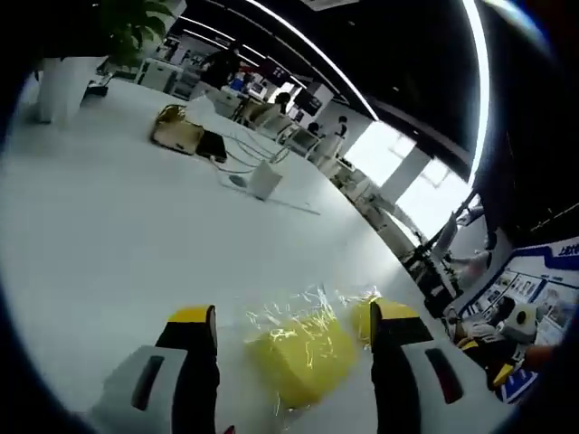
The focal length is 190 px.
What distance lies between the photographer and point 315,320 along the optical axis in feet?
0.531

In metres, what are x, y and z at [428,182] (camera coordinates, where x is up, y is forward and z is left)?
(0.875, 3.883, -3.394)

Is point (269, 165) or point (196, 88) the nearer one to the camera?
point (269, 165)

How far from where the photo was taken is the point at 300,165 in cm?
91.5

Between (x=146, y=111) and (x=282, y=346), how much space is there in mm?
584

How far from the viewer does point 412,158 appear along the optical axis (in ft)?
13.907

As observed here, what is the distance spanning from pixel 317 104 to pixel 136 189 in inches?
152.69

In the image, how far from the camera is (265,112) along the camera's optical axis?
7.450ft

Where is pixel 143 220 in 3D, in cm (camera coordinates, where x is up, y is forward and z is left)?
(-0.3, 16.3, 16.4)

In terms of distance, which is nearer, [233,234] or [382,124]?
[233,234]

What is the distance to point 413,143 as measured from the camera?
13.881 feet

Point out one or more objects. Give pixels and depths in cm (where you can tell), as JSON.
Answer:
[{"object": "tan bag", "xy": [176, 131], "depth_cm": 28.6}, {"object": "round yellow block", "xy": [364, 316], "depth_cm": 24.0}, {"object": "white table", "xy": [109, 244]}, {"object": "square yellow silicone block", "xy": [298, 357], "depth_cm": 12.0}, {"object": "white box", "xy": [265, 181], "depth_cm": 35.9}]

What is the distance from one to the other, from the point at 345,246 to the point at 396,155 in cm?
524.4

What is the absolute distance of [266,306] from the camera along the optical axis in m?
0.192

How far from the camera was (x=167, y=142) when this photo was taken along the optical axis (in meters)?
0.286

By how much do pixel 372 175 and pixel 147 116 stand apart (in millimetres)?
5397

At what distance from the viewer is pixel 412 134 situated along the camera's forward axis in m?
4.213

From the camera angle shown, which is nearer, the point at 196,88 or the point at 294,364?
the point at 294,364
